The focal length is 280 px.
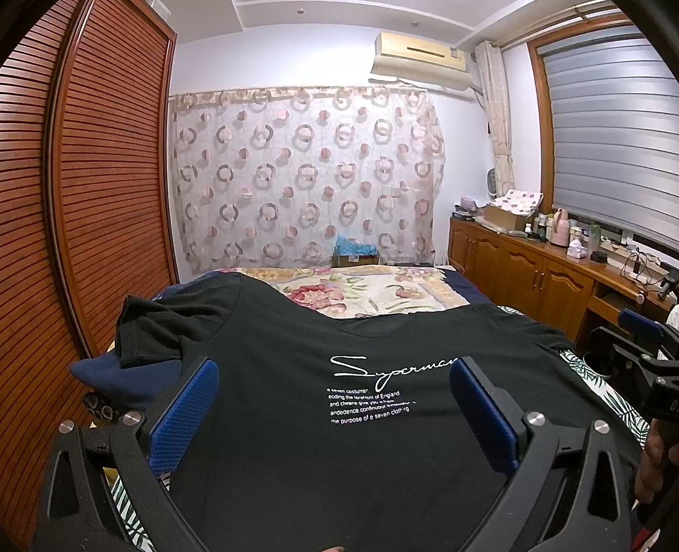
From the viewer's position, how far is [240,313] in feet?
1.064

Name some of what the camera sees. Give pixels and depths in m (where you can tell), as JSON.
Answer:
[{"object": "black T-shirt", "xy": [295, 430], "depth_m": 0.243}, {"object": "louvred wooden wardrobe", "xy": [72, 207]}, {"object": "navy garment", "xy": [117, 377], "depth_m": 0.184}, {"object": "patterned curtain", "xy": [304, 180], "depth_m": 2.035}]

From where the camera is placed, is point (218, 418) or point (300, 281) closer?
point (218, 418)

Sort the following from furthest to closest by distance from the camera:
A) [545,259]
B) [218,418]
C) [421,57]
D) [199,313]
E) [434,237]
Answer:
[434,237], [421,57], [545,259], [199,313], [218,418]

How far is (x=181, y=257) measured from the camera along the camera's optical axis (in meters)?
2.059

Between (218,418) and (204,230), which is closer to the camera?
(218,418)

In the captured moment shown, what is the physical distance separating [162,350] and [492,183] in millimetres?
2578

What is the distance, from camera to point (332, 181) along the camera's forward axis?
207.0cm

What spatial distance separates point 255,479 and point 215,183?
7.042 ft

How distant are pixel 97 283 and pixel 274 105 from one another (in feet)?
5.915

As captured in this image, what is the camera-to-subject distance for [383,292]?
1298mm

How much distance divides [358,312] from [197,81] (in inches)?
85.85

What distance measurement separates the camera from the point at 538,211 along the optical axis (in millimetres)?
1611

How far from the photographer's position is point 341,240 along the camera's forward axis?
7.316 feet

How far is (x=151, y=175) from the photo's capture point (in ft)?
3.095

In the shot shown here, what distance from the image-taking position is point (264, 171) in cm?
195.5

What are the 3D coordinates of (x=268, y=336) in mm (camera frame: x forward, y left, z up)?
(324, 87, -74)

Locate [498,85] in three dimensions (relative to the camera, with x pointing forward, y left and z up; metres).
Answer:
(1.576, -1.321, 1.574)
